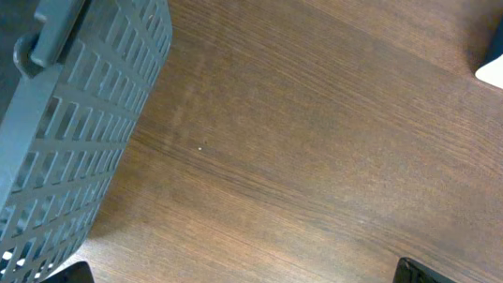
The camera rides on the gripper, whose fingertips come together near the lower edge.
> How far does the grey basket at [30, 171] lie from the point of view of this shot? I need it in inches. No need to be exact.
8 in
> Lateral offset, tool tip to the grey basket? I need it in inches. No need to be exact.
left by 5 in
